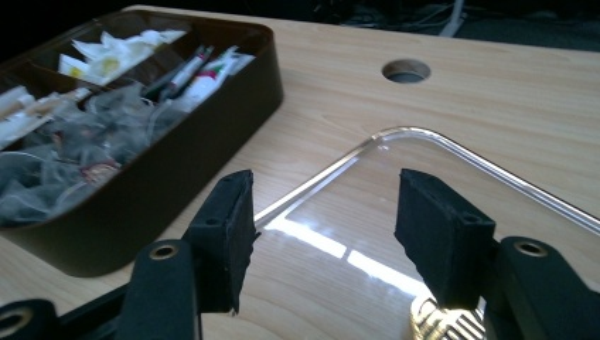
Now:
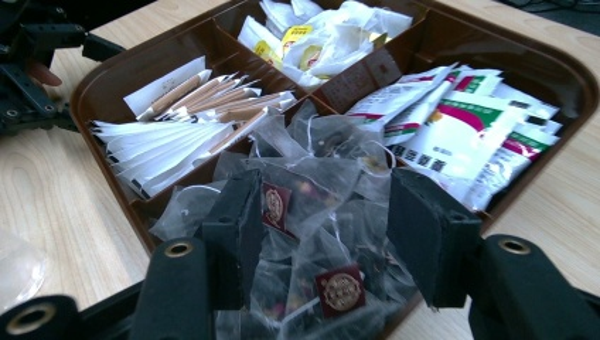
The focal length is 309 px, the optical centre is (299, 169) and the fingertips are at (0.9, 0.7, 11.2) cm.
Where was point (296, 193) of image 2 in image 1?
[74, 134]
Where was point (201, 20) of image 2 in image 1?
[17, 62]
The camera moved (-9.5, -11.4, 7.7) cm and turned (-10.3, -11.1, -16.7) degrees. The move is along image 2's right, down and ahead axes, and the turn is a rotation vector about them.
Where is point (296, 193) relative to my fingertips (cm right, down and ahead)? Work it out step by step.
Match in image 1: (74, 134)
Lens distortion: small
Without the rotation = (74, 134) rotated by (10.3, 11.1, 16.7) degrees = (171, 31)
Parallax in y = 31 − 193 = -162 px
Pixels from centre = 31 − 169 = -138 px
Depth = (focal length × move down − pixels from centre × move ahead) ÷ parallax = (309 × (-11.4) − (-138) × 7.7) ÷ (-162) = (-3522.6 − (-1062.6)) ÷ (-162) = -2460 ÷ (-162) = 15.2 cm
Right of the camera = (x − centre x) × depth ÷ focal length = (296 − 299) × 15.2 ÷ 309 = -0.1 cm
Down from the camera = (y − centre y) × depth ÷ focal length = (193 − 169) × 15.2 ÷ 309 = 1.2 cm
From the fingertips = (right, down, depth) − fingertips = (-0.1, 1.2, 15.2) − (0.9, 0.7, 11.2) = (-1.0, 0.5, 4.0) cm
Is that point where the fingertips would close? no
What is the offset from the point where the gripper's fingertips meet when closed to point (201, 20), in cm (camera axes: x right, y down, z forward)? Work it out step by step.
Match in image 1: (17, 62)
Lens distortion: small
Without the rotation = (17, 62) rotated by (10.3, 11.1, 16.7) degrees = (136, -53)
Parallax in y = -53 − 20 = -73 px
Pixels from centre = -53 − 169 = -222 px
Depth = (focal length × move down − pixels from centre × move ahead) ÷ parallax = (309 × (-11.4) − (-222) × 7.7) ÷ (-73) = (-3522.6 − (-1709.4)) ÷ (-73) = -1813.2 ÷ (-73) = 24.8 cm
Right of the camera = (x − centre x) × depth ÷ focal length = (201 − 299) × 24.8 ÷ 309 = -7.9 cm
Down from the camera = (y − centre y) × depth ÷ focal length = (20 − 169) × 24.8 ÷ 309 = -12.0 cm
From the fingertips = (right, down, depth) − fingertips = (-7.9, -12.0, 24.8) − (0.9, 0.7, 11.2) = (-8.8, -12.7, 13.6) cm
Is that point where the fingertips would close? no
